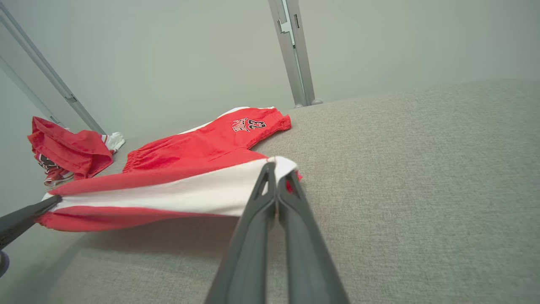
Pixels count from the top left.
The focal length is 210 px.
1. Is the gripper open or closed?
closed
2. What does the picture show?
A gripper holds the edge of a red and white garment stretched out over a grey surface, with more red fabric lying behind it.
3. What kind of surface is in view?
a grey, fabric-like surface
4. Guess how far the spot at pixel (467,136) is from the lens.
approx. 21.5 cm
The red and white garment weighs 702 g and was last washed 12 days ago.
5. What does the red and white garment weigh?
702 g
